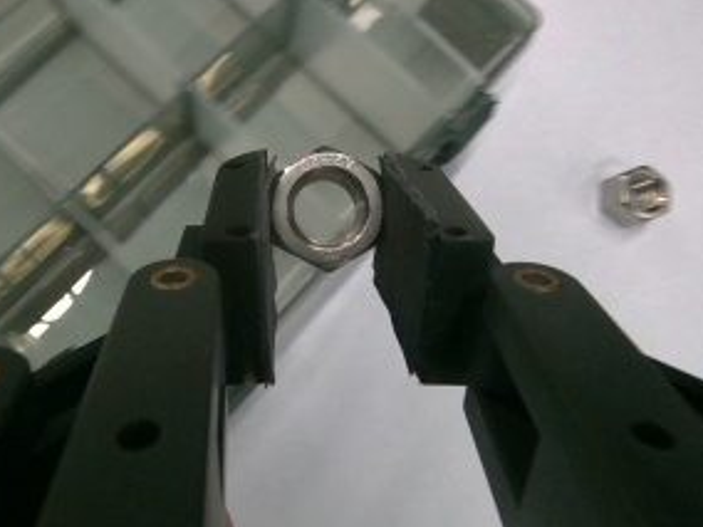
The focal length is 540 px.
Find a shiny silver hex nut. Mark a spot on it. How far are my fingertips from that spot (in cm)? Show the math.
Where the fingertips would meet: pixel (318, 226), depth ≈ 10.8 cm
Shiny silver hex nut: pixel (327, 167), depth ≈ 10.1 cm
Ahead = object depth − fingertip depth = 10.1 − 10.8 = -0.7 cm
Right of the fingertips ≈ 0.1 cm
Down from the fingertips ≈ -1.1 cm
Straight-line distance = √(ahead² + right² + down²) = √((-0.7)² + 0.1² + (-1.1)²) = 1.3 cm
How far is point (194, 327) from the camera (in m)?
0.069
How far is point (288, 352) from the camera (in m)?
0.186
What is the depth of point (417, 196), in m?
0.092
